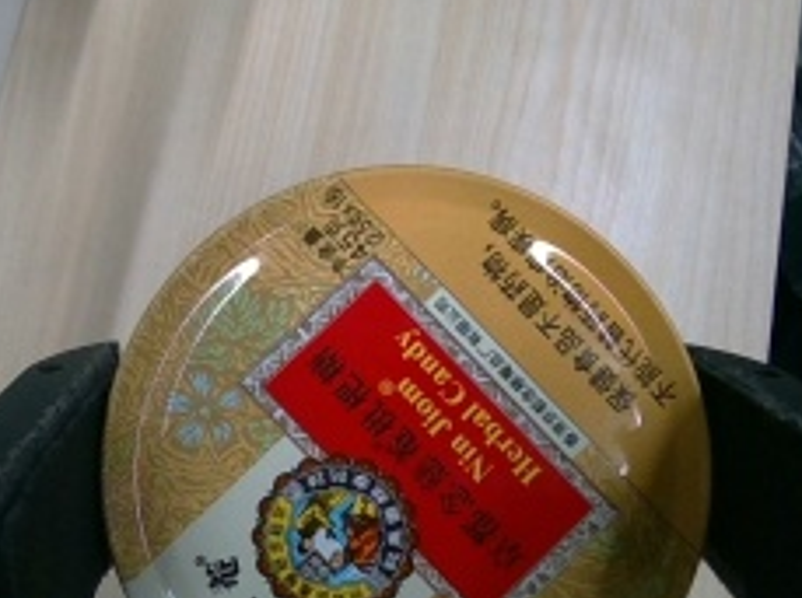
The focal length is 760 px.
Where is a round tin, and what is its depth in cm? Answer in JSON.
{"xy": [408, 463], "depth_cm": 8.2}
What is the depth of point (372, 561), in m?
0.082
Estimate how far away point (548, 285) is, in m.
0.084
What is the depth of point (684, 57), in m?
0.220
